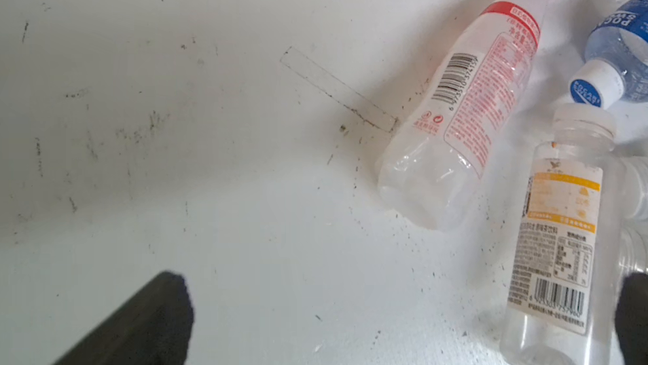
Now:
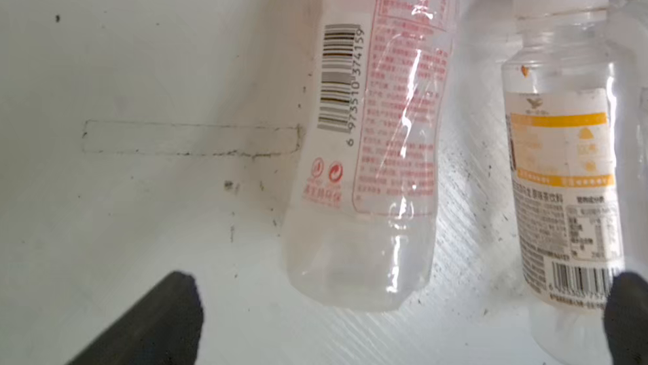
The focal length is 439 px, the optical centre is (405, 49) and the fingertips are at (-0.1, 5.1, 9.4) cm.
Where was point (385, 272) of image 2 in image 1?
[448, 186]
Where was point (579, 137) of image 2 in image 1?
[579, 192]
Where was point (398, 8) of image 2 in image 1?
[500, 59]
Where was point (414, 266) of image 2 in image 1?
[460, 199]
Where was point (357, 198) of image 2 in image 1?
[447, 135]
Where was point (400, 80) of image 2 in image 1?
[489, 93]
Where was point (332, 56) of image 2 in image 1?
[454, 66]
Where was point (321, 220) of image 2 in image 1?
[420, 139]
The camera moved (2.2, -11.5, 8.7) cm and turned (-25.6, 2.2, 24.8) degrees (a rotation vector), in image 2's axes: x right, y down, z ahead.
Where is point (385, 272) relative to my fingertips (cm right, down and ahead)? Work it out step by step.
Match in image 1: (448, 186)
Lens distortion: small
Corrected for the turn = (448, 186) rotated by (25.6, -2.2, -24.8) degrees = (441, -35)
Disparity in y = -35 - 272 = -307 px
Pixels from centre = -35 - 49 = -84 px
Depth = (focal length × move down - pixels from centre × move ahead) / disparity = (439 × (-11.5) - (-84) × 8.7) / (-307) = (-5048.5 - (-730.8)) / (-307) = -4317.7 / (-307) = 14.1 cm
Right of the camera ≈ -0.6 cm
Down from the camera ≈ 6.7 cm
From the fingertips = (right, down, depth) - fingertips = (-0.6, 6.7, 14.1) - (-0.1, 5.1, 9.4) = (-0.5, 1.6, 4.7) cm
Would closing now pinch that exact spot? no
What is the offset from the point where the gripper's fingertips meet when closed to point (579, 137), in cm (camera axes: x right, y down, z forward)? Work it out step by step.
Match in image 1: (579, 192)
Lens distortion: small
Corrected for the turn = (579, 192) rotated by (25.6, -2.2, -24.8) degrees = (560, -84)
Disparity in y = -84 - 137 = -221 px
Pixels from centre = -84 - 49 = -133 px
Depth = (focal length × move down - pixels from centre × move ahead) / disparity = (439 × (-11.5) - (-133) × 8.7) / (-221) = (-5048.5 - (-1157.1)) / (-221) = -3891.4 / (-221) = 17.6 cm
Right of the camera ≈ 7.0 cm
Down from the camera ≈ 3.3 cm
From the fingertips = (right, down, depth) - fingertips = (7.0, 3.3, 17.6) - (-0.1, 5.1, 9.4) = (7.1, -1.8, 8.2) cm
Would closing now pinch that exact spot? no
